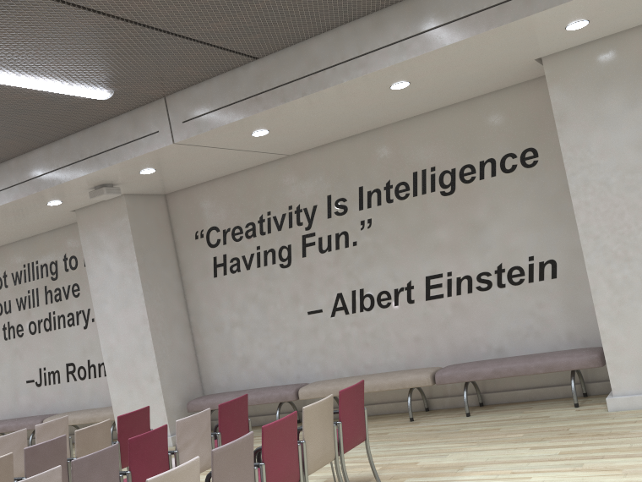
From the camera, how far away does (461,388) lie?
29.3ft

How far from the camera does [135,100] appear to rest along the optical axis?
306 inches

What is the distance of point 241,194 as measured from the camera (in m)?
10.4

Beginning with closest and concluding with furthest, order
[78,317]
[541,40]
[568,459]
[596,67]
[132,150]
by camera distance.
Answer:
[568,459], [541,40], [596,67], [132,150], [78,317]

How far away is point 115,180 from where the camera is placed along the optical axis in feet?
30.1

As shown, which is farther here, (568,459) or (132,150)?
(132,150)

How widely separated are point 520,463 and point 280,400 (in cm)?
405

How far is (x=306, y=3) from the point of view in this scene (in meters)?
6.15

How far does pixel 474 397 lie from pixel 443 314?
1.02m

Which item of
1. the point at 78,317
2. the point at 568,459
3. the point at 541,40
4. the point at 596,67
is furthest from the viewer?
the point at 78,317

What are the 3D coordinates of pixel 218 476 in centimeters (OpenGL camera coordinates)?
(-63, -144, -452)

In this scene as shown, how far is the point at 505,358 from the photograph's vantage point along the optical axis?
8280 mm

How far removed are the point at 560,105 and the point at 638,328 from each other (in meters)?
2.27

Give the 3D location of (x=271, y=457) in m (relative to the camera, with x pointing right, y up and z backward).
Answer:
(-0.34, -1.47, -5.04)

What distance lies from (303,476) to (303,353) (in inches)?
179

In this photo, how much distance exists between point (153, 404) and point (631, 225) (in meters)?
6.52

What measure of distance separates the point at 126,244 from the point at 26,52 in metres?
4.67

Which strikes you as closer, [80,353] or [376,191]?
[376,191]

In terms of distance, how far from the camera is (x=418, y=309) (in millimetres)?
9152

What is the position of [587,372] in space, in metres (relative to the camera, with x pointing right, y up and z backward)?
(2.91, -1.44, -8.23)

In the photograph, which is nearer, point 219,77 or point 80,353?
point 219,77

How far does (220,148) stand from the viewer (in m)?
8.58

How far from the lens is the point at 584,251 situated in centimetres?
738
